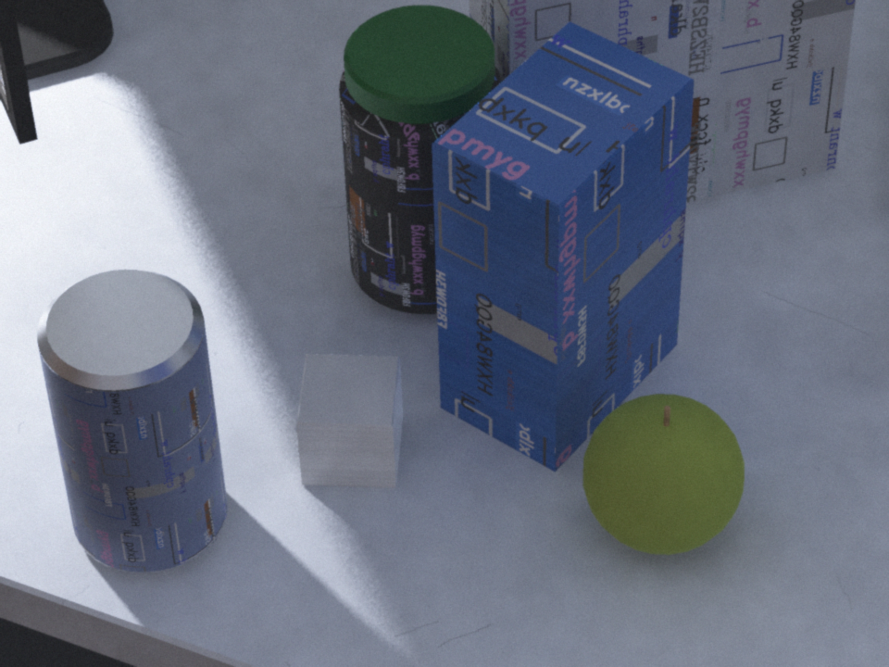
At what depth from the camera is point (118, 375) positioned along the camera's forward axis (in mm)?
1013

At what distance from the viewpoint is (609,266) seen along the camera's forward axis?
1.08 meters

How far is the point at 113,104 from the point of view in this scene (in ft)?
4.28

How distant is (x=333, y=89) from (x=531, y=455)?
262 millimetres

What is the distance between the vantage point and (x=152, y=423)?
1031 mm

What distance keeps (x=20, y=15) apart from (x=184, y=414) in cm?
37.5

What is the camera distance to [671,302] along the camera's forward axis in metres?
1.16

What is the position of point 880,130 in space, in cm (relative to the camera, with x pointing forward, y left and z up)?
(128.1, -21.3, 9.9)

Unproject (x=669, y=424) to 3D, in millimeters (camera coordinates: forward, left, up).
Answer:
(1069, -92, -37)

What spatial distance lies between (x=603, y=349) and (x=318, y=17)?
1.038 ft

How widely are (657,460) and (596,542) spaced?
6.3 cm

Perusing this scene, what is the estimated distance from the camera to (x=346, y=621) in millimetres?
1082

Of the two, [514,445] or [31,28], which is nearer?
[514,445]

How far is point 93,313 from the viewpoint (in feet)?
3.40

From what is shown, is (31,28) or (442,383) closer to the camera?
(442,383)

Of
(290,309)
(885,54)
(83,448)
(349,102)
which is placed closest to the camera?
(83,448)

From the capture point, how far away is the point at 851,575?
3.585 ft
